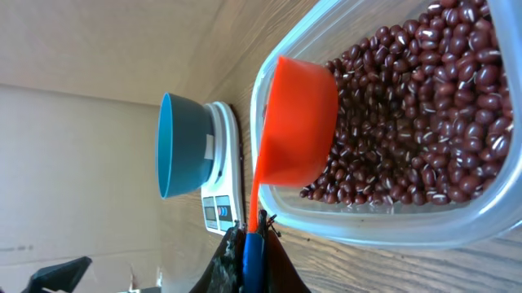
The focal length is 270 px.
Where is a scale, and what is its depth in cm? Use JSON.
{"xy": [222, 198], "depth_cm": 40.7}
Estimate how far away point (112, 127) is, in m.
1.064
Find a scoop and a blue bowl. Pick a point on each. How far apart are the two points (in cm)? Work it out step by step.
Scoop: pixel (278, 170), depth ≈ 11.1 cm
Blue bowl: pixel (185, 131), depth ≈ 35.7 cm
Offset across the image ≈ 11.1 cm
Depth offset = 35.7 − 11.1 = 24.6 cm
Total distance = √(offset across the image² + depth offset²) = √(11.1² + 24.6²) = 27.0 cm
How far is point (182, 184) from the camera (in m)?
0.376
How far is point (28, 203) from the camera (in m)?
0.938
